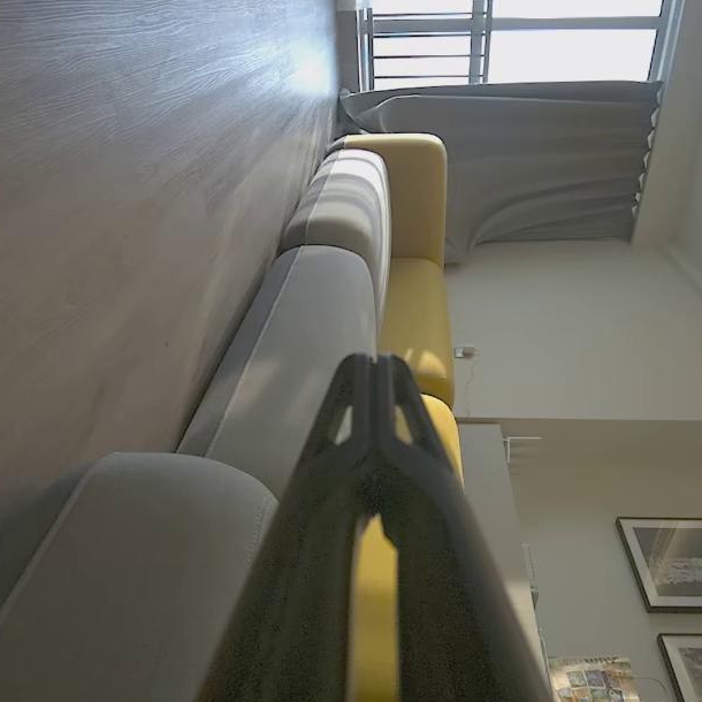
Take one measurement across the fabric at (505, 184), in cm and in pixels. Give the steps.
Actual span: about 101.7 cm
Edge pixels: (500, 84), (508, 241)
Apparent span = sqrt((508 - 500)^2 + (241 - 84)^2) = 157 px
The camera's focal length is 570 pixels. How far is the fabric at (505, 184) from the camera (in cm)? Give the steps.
Depth = focal length * actual span / apparent span = 570 * 101.7 / 157 = 369.2 cm
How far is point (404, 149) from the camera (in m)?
2.935
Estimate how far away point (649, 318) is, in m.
3.218
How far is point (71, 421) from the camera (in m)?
0.801
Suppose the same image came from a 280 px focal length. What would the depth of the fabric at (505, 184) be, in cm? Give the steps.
Depth = focal length * actual span / apparent span = 280 * 101.7 / 157 = 181.4 cm
